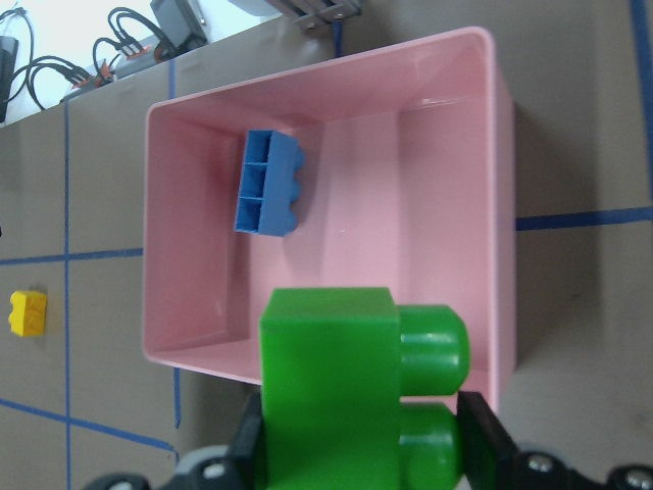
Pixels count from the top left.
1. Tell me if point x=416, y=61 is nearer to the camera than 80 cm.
yes
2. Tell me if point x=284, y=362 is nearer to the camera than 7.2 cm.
no
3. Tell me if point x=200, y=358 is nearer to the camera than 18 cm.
no
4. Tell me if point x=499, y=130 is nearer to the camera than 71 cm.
yes
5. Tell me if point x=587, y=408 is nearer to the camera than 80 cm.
yes
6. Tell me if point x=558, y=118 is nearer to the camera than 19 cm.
no
